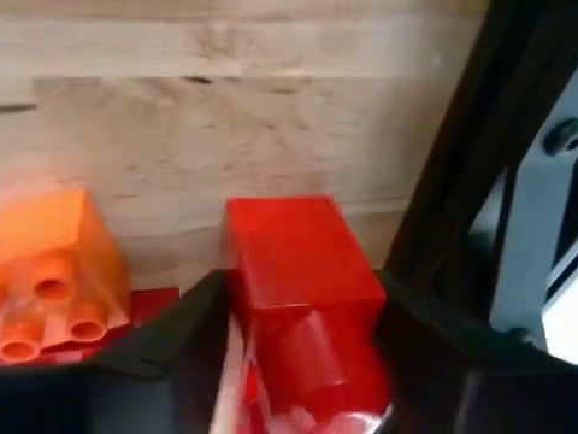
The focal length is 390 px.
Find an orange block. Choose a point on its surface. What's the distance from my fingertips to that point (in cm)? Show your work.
Where the fingertips would meet: pixel (301, 285), depth: about 10.9 cm
Orange block: pixel (24, 275), depth: about 8.7 cm
Forward = object depth - fingertip depth = 8.7 - 10.9 = -2.2 cm
Right of the fingertips: about -6.4 cm
Down from the fingertips: about -0.6 cm
Straight-line distance = sqrt(forward^2 + right^2 + down^2) = sqrt((-2.2)^2 + (-6.4)^2 + (-0.6)^2) = 6.8 cm
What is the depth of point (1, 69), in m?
0.077
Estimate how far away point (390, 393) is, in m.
0.087
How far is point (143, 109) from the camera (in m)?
0.090
